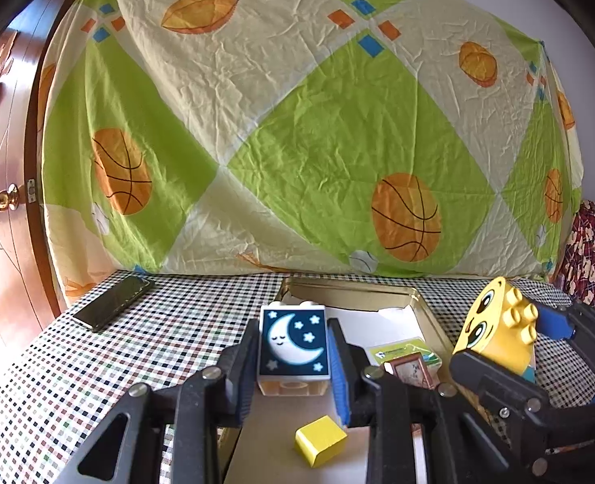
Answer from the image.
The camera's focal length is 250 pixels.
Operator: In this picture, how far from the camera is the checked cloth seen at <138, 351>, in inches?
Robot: The depth is 8.9 inches.
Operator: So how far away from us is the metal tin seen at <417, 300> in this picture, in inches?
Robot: That's 12.1 inches.
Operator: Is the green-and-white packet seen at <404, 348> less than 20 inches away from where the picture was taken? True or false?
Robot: true
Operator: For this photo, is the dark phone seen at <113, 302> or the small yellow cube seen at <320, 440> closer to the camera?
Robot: It looks like the small yellow cube is nearer.
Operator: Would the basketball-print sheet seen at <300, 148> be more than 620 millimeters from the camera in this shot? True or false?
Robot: false
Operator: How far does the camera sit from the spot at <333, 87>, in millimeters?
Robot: Looks like 332 millimeters.
